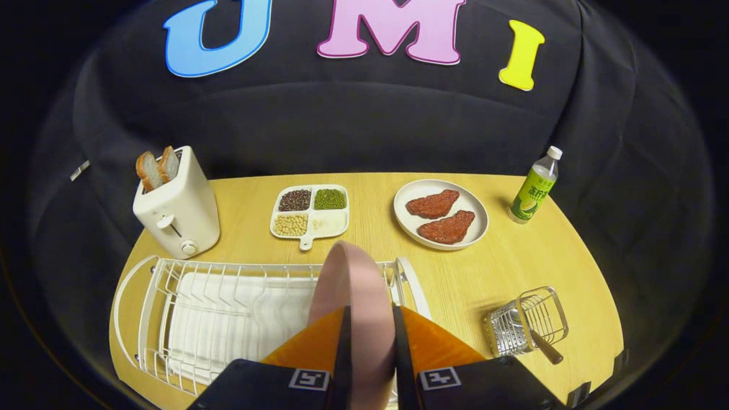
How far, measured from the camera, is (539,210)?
49.9 cm

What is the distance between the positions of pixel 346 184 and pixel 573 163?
855 mm

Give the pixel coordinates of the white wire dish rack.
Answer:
(211,313)

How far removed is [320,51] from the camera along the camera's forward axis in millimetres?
398

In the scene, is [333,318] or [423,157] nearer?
[333,318]

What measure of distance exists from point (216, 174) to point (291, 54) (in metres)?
0.414

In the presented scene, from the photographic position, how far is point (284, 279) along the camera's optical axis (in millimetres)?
344

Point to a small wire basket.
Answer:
(528,321)

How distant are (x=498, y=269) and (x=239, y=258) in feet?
1.541

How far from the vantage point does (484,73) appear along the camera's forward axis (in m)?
0.479

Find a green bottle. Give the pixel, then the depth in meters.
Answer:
[535, 187], 0.391 meters

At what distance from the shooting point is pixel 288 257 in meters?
0.380

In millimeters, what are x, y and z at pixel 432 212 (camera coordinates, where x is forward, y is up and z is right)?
(458, -18, 136)

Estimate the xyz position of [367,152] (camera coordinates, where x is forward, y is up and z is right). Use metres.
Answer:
(0.613, 0.161, 0.008)

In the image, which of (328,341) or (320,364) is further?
(328,341)

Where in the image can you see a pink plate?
(355, 292)

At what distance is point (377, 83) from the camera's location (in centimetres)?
47.9

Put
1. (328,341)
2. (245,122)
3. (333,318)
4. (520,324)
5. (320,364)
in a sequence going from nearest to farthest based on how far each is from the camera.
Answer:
(320,364)
(328,341)
(333,318)
(520,324)
(245,122)

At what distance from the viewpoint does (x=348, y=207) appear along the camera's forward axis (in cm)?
46.4

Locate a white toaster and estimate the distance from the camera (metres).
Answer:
(179, 209), 0.295 metres

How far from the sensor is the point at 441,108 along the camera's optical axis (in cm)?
54.7

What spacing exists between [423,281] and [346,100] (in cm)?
46.6
